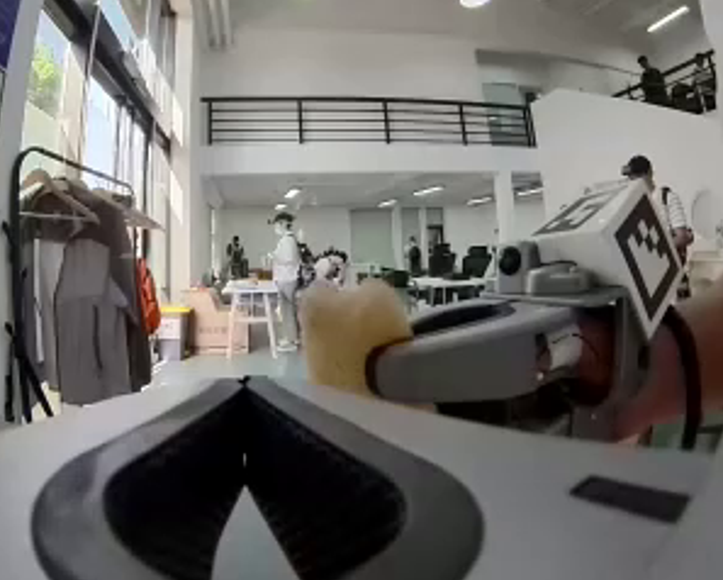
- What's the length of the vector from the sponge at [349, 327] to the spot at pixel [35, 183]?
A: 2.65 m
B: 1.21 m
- B
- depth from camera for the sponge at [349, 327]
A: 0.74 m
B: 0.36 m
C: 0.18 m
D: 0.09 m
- C
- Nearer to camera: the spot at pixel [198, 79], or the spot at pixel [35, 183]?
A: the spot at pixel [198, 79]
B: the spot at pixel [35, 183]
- B
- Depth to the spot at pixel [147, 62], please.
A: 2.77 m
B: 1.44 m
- A
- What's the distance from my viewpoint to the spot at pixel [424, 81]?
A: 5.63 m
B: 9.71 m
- A
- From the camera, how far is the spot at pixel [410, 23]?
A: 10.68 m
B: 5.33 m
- B
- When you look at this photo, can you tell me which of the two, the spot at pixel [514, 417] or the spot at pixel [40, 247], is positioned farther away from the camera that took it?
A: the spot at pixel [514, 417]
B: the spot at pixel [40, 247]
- B
